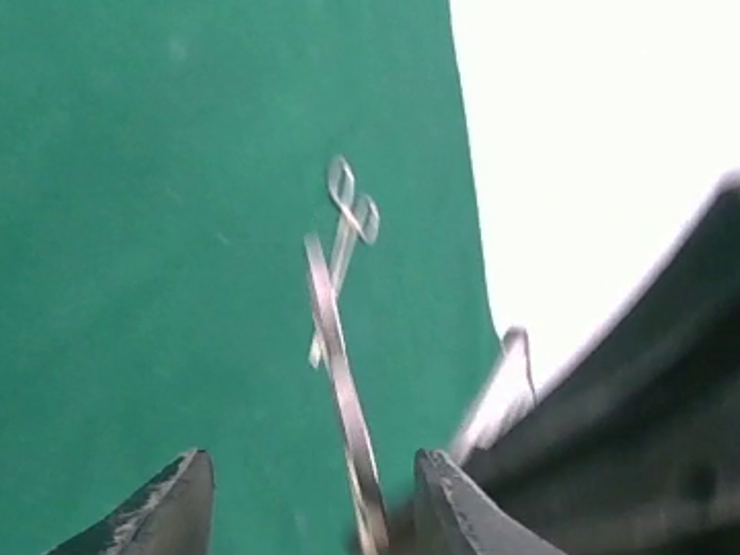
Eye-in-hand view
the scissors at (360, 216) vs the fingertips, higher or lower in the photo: Higher
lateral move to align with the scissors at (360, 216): Right: 1.2 cm
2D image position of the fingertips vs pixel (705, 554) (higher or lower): Higher
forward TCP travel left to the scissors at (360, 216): 31.5 cm
